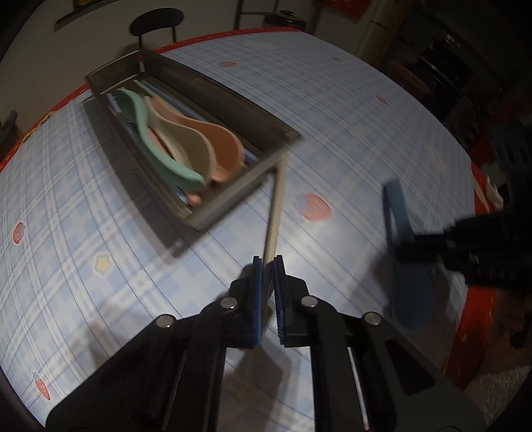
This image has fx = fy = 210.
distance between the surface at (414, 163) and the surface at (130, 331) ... 348 millimeters.
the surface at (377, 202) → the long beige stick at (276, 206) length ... 102 millimeters.
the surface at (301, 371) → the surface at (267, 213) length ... 115 millimeters.
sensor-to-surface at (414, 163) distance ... 221 millimeters.
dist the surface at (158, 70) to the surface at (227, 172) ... 199 millimeters.
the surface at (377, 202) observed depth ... 175 millimeters.
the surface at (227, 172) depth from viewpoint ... 129 millimeters.
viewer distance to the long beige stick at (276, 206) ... 152 millimeters.
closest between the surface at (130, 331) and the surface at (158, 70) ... The surface at (130, 331).
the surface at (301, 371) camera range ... 104 millimeters.
